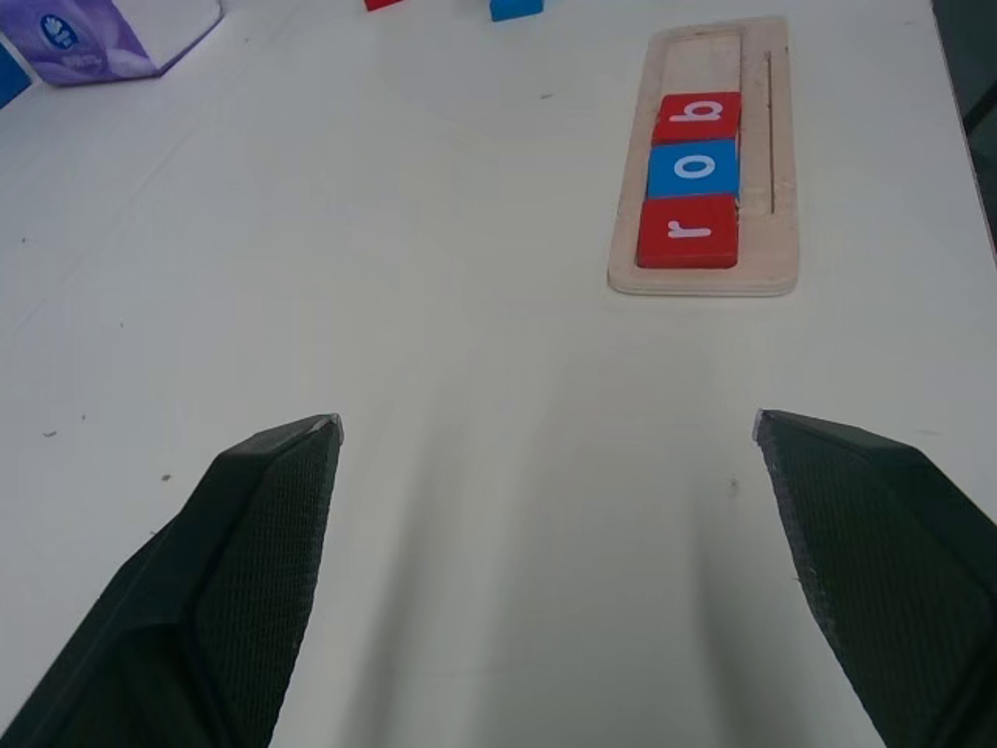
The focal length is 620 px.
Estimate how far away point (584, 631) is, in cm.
13.9
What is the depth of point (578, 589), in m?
0.144
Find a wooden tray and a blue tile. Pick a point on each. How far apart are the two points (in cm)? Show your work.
Wooden tray: pixel (742, 55), depth ~ 25.2 cm
Blue tile: pixel (687, 170), depth ~ 20.8 cm
Difference in the image plane ~ 7.3 cm
Depth difference = 25.2 - 20.8 = 4.4 cm
Straight-line distance = sqrt(difference in the image plane**2 + depth difference**2) = sqrt(7.3**2 + 4.4**2) = 8.5 cm
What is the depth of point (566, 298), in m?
0.198
